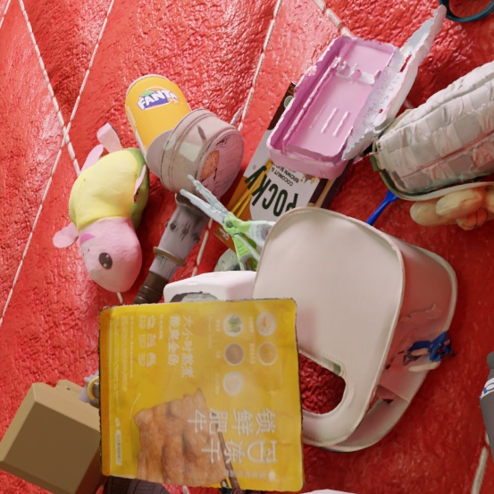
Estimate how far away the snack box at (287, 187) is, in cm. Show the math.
Edge pixels: (292, 84), (215, 269)
Real size across the line of sight ≈ 21.1 cm
Size in the image = sqrt((292 - 215)^2 + (269 - 84)^2) = 200 px
Focal length ≈ 820 px
Distance from the camera = focal length * real size / size in the image = 820 * 21.1 / 200 = 86.5 cm
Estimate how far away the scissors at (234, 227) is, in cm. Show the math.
Edge pixels: (180, 192), (265, 241)
Real size across the line of sight ≈ 10.4 cm
Size in the image = sqrt((265 - 180)^2 + (241 - 192)^2) = 98 px
Distance from the camera = focal length * real size / size in the image = 820 * 10.4 / 98 = 87.0 cm
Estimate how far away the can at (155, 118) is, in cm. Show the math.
Edge pixels: (179, 87), (137, 141)
Real size across the line of sight ≈ 8.8 cm
Size in the image = sqrt((179 - 137)^2 + (141 - 87)^2) = 68 px
Distance from the camera = focal length * real size / size in the image = 820 * 8.8 / 68 = 106.1 cm
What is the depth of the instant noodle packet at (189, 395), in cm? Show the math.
Edge pixels: (100, 395), (300, 395)
Real size across the line of sight ≈ 18.2 cm
Size in the image = 300 - 100 = 200 px
Distance from the camera = focal length * real size / size in the image = 820 * 18.2 / 200 = 74.6 cm
